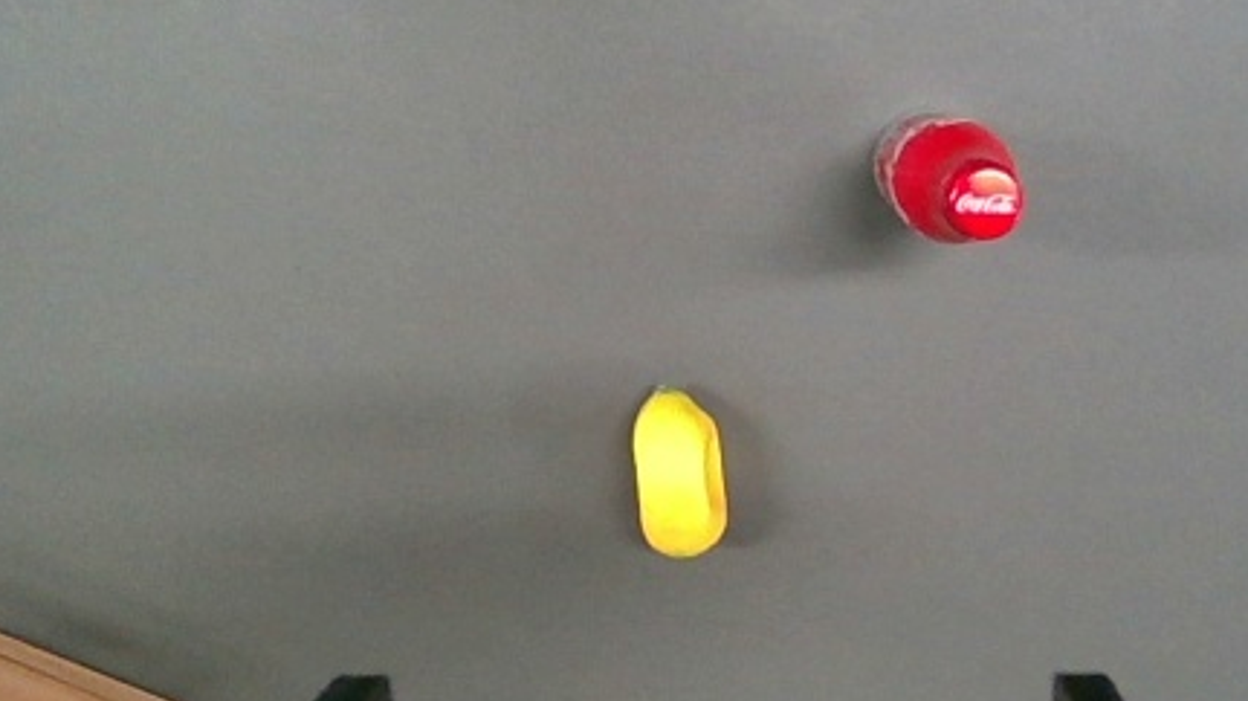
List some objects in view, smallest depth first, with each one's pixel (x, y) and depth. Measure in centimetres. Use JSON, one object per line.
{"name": "red coca-cola bottle", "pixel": [954, 181], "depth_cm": 45.5}
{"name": "yellow toy", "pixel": [681, 488], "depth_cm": 55.5}

